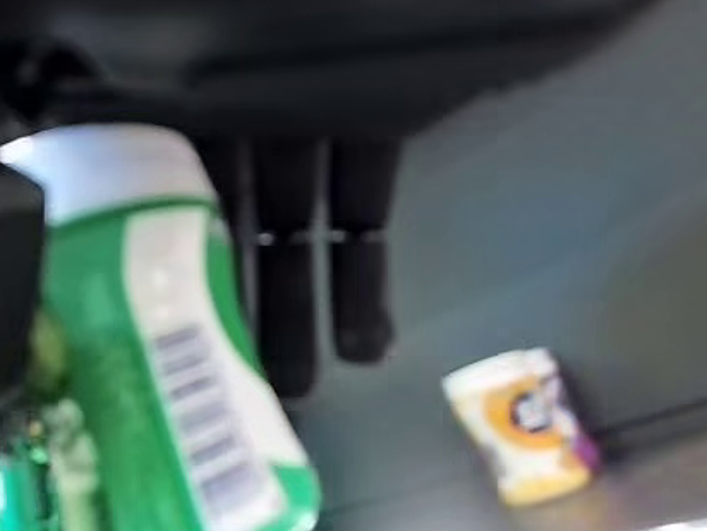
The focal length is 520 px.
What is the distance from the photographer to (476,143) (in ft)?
1.50

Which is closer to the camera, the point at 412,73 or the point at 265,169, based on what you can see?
the point at 412,73

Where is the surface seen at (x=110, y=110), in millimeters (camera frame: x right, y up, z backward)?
(-34, 22, -68)

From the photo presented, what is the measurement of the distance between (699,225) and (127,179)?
40.7cm

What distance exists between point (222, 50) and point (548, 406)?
318 mm

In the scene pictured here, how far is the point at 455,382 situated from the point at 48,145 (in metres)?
0.30

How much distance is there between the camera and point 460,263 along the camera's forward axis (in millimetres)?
461

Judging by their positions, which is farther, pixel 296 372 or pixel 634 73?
pixel 634 73

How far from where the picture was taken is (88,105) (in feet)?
0.21

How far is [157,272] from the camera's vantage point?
77 millimetres

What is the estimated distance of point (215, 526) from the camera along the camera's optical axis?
3.12 inches

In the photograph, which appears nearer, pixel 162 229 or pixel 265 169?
pixel 162 229

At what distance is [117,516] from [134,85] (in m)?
0.06

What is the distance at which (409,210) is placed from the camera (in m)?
0.48

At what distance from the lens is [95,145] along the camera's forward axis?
0.240 ft

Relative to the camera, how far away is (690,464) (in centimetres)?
29.5

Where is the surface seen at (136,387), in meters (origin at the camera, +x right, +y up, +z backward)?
(-0.033, -0.019, -0.076)
